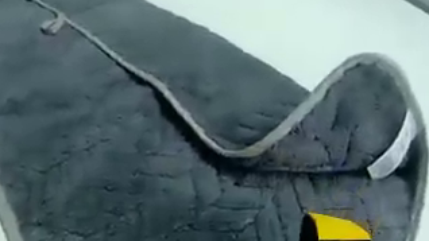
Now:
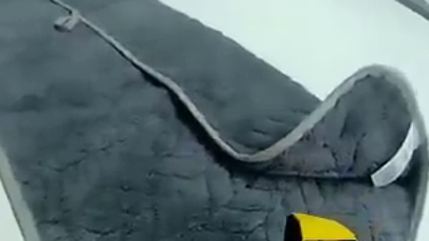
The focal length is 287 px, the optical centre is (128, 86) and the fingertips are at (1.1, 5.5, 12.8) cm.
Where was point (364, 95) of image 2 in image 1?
[355, 84]
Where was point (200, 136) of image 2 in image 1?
[185, 133]
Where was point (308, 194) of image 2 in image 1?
[301, 190]
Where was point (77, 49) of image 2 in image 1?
[63, 51]
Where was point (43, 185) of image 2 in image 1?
[27, 187]
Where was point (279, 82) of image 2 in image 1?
[269, 76]
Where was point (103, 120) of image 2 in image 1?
[86, 121]
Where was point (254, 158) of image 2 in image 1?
[241, 154]
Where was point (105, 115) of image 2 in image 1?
[88, 115]
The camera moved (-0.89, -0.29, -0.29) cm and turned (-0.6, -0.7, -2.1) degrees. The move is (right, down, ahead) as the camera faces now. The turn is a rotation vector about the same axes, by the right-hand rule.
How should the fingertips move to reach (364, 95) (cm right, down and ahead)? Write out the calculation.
Same point in image 1: (355, 84)
Lens distortion: too large to triangulate
Depth ≈ 12.6 cm
Right of the camera ≈ 13.8 cm
Down from the camera ≈ 0.5 cm
From the fingertips = (right, down, depth) − fingertips = (13.8, 0.5, 12.6) − (1.1, 5.5, 12.8) = (12.7, -5.0, -0.2) cm
Between the fingers? no
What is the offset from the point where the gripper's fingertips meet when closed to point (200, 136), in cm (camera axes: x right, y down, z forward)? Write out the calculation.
Same point in image 1: (185, 133)
Lens distortion: small
Corrected for the turn = (185, 133) rotated by (0.6, 0.7, 2.1) degrees = (187, 132)
Shift in x = 187 − 200 = -13 px
Pixels from centre = 187 − 128 = 59 px
Depth = (focal length × move right − pixels from centre × move ahead) ÷ shift = (287 × (-0.89) − 59 × (-0.29)) ÷ (-13) = (-255.43 − (-17.11)) ÷ (-13) = -238.32 ÷ (-13) = 18.3 cm
Right of the camera ≈ 4.7 cm
Down from the camera ≈ 3.3 cm
From the fingertips = (right, down, depth) − fingertips = (4.7, 3.3, 18.3) − (1.1, 5.5, 12.8) = (3.6, -2.2, 5.5) cm
Between the fingers? no
